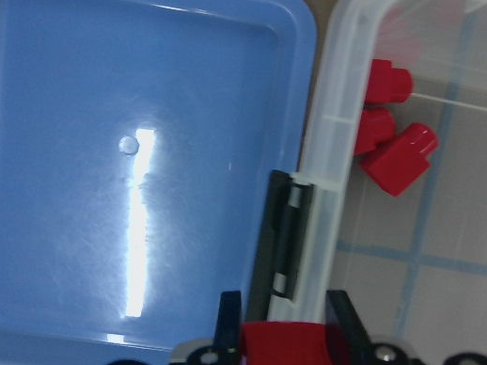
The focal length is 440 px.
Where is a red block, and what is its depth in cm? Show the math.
Location: (394, 166)
Endpoints: (376, 182), (431, 130)
Span in pixels = √((431 − 376)² + (182 − 130)²) = 76 px
Actual span ≈ 5.9 cm
Depth = focal length × actual span / span in pixels = 440 × 5.9 / 76 = 34.2 cm
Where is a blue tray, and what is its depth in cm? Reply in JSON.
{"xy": [127, 93], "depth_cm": 34.0}
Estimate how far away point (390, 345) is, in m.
0.115
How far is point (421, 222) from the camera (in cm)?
36.7
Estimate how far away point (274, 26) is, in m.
0.331
